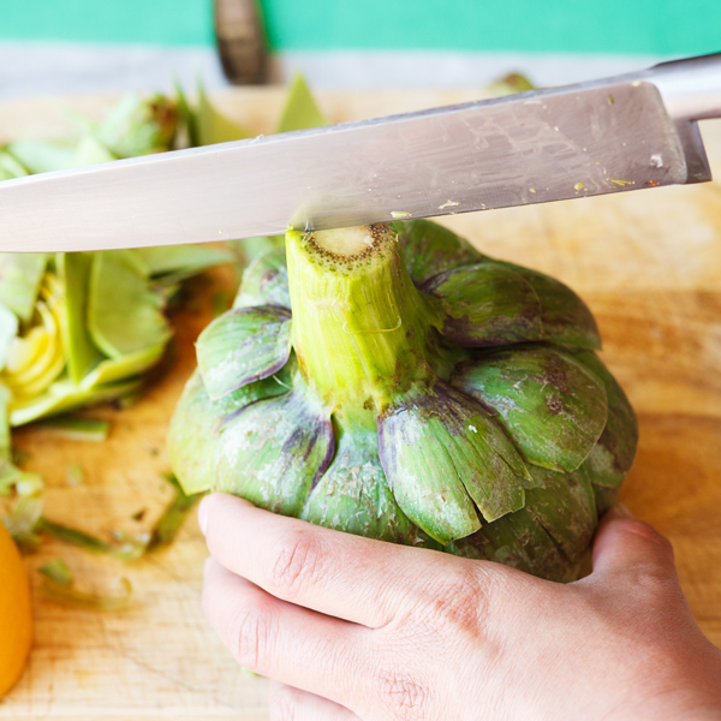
From the viewpoint of this photo, the spot at pixel x=537, y=189 is 9.3 in away.
From the lens, the artichoke at x=410, y=397 is about 10.1 in away.
The artichoke stem at x=356, y=319 appears at a camera distance of 9.6 in.
The camera sees the purple-tinged artichoke leaf at x=448, y=462 at a depth of 9.7 in.
The artichoke at x=410, y=397 and the purple-tinged artichoke leaf at x=448, y=462 sit about 0.8 in from each other.
